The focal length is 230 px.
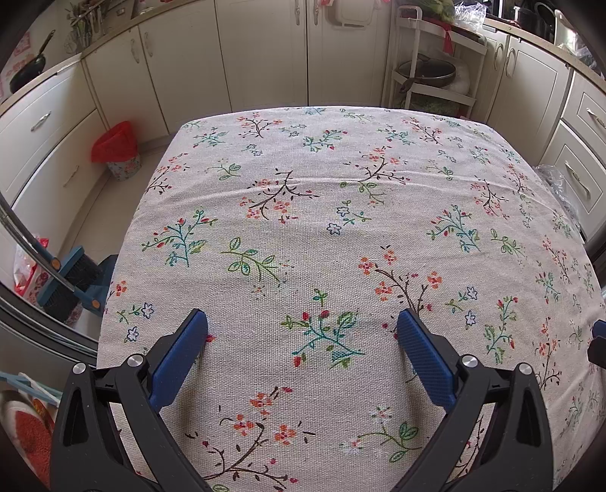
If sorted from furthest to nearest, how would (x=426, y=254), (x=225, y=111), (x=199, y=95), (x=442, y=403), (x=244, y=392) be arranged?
(x=225, y=111) → (x=199, y=95) → (x=426, y=254) → (x=244, y=392) → (x=442, y=403)

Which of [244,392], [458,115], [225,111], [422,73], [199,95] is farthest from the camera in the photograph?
[225,111]

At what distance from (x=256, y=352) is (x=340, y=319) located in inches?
1.77

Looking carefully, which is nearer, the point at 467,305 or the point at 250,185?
the point at 467,305

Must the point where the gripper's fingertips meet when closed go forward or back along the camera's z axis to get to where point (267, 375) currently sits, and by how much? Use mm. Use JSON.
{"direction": "back", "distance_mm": 32}

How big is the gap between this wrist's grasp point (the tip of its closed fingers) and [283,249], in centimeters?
3.6

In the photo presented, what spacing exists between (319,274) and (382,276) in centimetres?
3.7

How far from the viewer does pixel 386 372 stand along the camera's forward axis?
97mm

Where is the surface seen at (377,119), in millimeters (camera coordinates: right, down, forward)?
(91, -152, 240)

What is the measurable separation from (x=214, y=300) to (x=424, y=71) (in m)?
1.051

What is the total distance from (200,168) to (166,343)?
158 millimetres

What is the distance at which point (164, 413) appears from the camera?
3.20 inches

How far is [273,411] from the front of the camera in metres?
0.088

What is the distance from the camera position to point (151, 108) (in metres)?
0.848

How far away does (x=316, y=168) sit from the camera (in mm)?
184

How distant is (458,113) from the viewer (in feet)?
2.467

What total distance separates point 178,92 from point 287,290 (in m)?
1.186

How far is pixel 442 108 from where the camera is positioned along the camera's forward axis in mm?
743

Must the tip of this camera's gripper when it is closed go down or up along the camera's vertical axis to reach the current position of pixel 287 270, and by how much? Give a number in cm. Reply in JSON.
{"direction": "up", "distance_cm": 2.1}

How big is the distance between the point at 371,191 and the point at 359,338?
110mm

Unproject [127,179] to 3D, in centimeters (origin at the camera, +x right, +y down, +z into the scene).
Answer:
(-89.7, -34.4, 91.7)

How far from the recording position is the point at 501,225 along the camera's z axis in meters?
0.148

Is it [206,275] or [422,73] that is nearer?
[206,275]

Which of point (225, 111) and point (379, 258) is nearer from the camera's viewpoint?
point (379, 258)

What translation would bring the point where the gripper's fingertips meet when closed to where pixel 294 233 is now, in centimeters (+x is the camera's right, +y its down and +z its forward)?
(-0.4, -4.3, 1.6)

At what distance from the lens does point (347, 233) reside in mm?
146

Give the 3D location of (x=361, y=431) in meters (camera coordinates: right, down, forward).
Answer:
(0.028, 0.086, 0.080)
